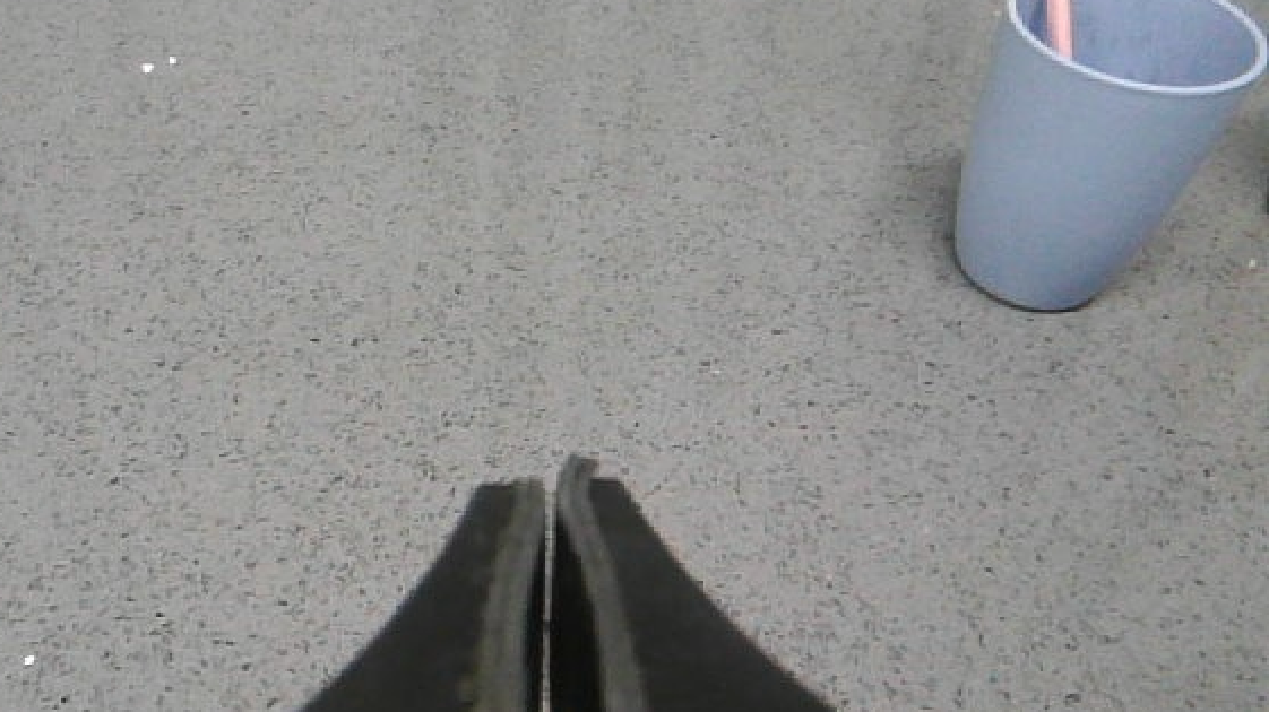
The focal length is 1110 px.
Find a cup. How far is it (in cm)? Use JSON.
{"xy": [1084, 148], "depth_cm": 34.8}
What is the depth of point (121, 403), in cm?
36.7
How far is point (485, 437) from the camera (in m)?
0.361
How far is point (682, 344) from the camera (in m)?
0.393
